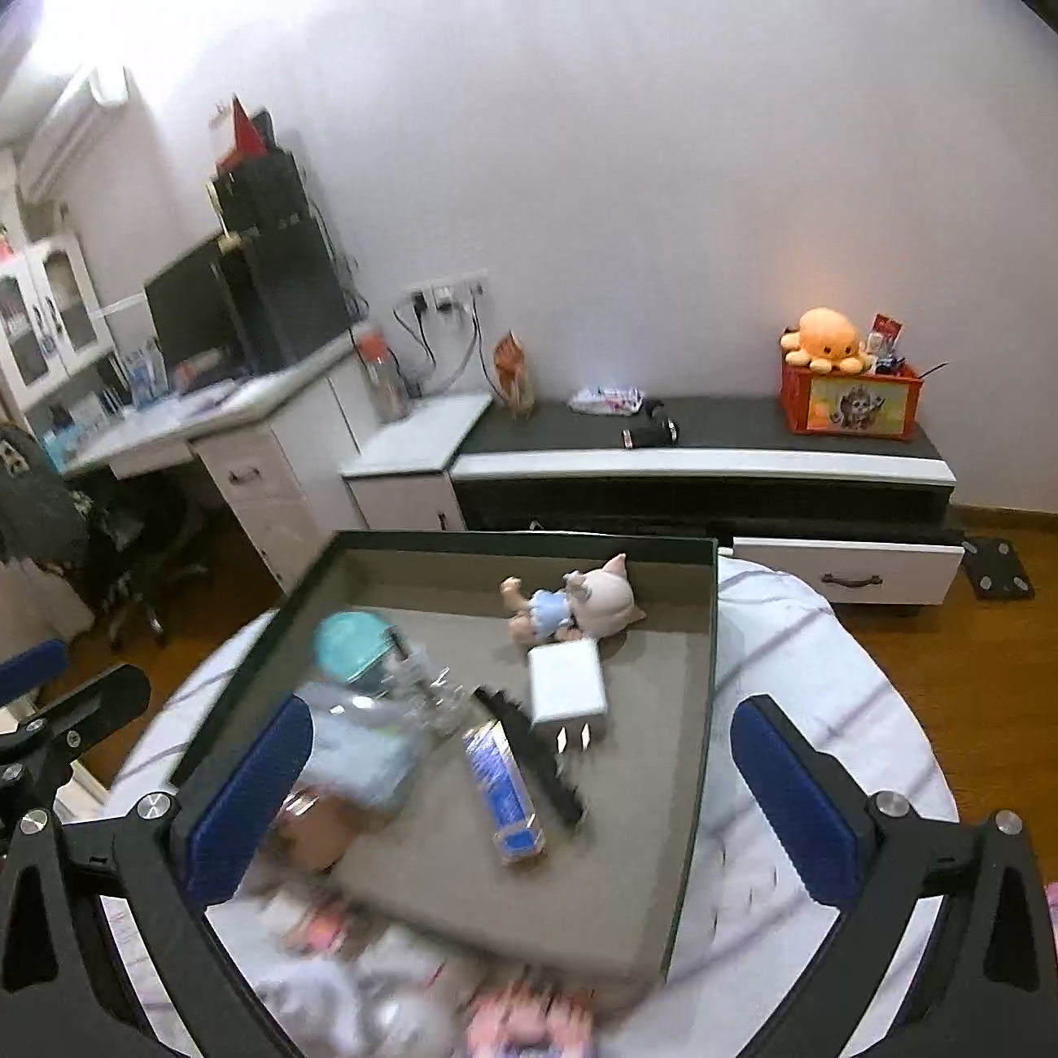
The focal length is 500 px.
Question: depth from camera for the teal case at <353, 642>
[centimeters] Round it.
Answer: 31 centimeters

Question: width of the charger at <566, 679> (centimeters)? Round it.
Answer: 4 centimeters

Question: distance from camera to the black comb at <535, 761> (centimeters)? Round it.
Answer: 24 centimeters

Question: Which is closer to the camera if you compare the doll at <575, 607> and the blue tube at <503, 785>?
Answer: The blue tube

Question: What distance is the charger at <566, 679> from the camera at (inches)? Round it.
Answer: 11 inches

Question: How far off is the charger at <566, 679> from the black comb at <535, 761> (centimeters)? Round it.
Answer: 5 centimeters

